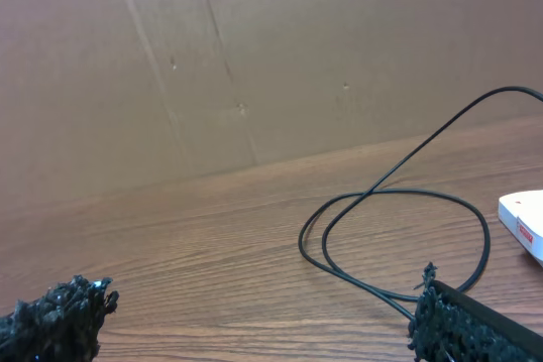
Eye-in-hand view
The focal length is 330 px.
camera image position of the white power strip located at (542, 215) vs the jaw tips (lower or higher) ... higher
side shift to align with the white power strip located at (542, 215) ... 24.8 centimeters to the right
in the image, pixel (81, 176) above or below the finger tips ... above
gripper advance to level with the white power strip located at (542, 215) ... 17.9 centimeters
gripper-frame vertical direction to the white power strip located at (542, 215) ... down
